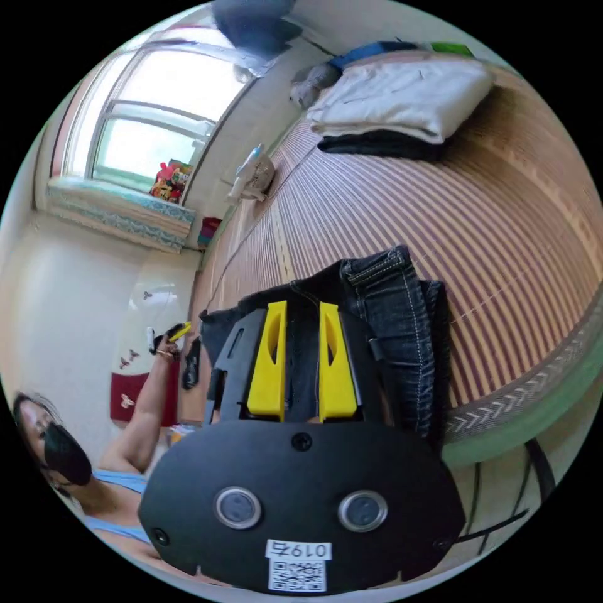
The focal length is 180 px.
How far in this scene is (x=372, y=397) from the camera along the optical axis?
6.1cm

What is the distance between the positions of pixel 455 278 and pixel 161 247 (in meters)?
2.40

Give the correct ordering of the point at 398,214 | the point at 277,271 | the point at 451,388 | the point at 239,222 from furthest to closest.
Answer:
the point at 239,222, the point at 277,271, the point at 398,214, the point at 451,388

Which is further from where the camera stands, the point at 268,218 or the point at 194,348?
the point at 194,348

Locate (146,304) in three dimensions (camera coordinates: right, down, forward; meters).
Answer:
(-1.488, -0.006, 1.275)

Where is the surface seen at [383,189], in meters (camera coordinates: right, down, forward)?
(0.127, -0.181, 0.225)

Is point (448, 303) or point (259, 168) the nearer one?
point (448, 303)

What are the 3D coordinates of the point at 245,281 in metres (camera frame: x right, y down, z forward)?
(-0.199, -0.083, 0.590)

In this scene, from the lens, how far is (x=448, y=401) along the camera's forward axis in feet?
0.38

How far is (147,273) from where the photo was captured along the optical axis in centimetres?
142.2

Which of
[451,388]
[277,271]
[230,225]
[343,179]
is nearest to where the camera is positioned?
[451,388]

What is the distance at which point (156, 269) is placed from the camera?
4.936 feet

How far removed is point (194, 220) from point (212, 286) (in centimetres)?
113.5

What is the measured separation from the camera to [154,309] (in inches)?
51.58

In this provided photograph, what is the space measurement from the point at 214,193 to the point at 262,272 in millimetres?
1581

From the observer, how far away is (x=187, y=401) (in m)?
1.00

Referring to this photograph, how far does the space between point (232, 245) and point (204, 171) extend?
1089 mm

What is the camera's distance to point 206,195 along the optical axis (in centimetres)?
141.8

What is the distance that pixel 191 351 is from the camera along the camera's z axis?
1070 millimetres

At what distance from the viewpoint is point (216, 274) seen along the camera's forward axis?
1051 mm

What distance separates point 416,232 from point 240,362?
22.8cm

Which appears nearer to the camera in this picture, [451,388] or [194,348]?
[451,388]

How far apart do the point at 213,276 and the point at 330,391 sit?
124.2 centimetres
